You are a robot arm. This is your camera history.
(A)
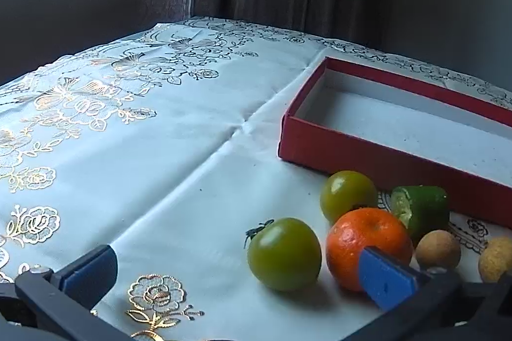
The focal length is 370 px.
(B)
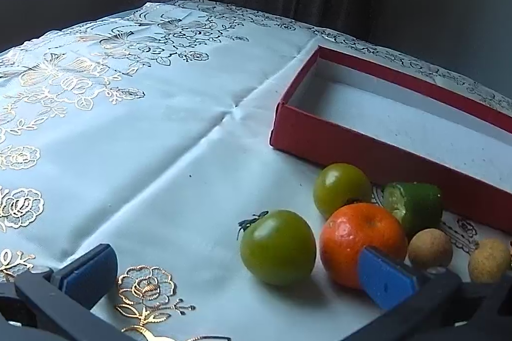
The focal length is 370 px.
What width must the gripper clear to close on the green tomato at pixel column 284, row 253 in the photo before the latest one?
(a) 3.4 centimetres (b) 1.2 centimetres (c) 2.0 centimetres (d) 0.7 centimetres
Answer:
(a)
